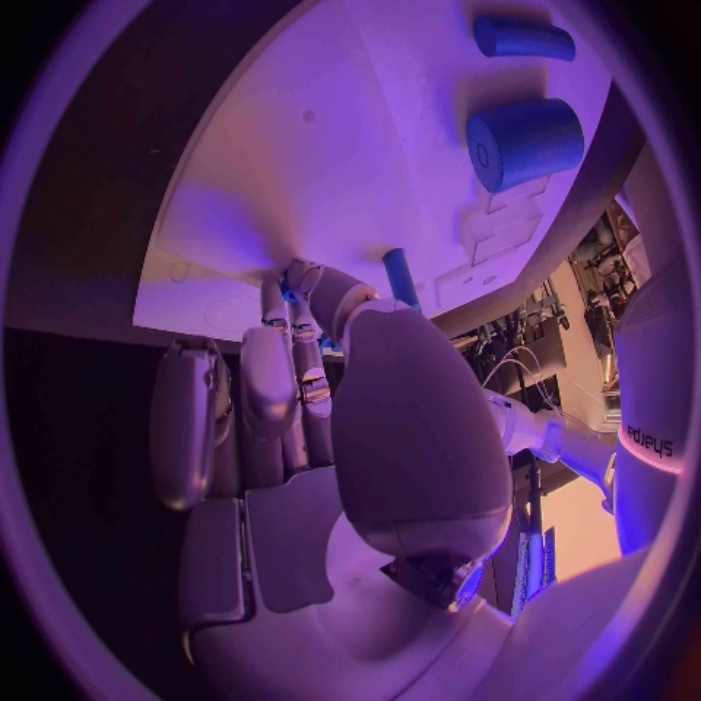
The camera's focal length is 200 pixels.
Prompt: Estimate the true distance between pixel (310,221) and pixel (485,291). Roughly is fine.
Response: 31 cm

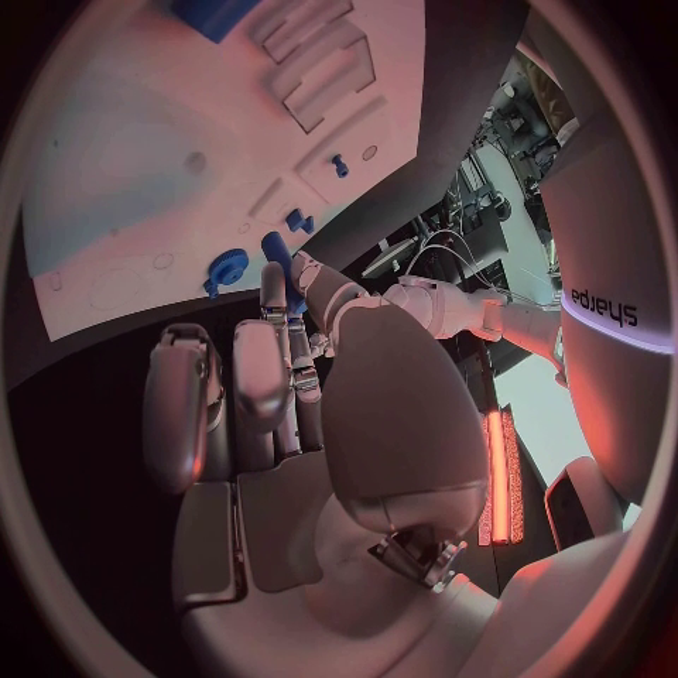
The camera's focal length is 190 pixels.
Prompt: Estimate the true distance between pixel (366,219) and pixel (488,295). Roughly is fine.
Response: 38 cm

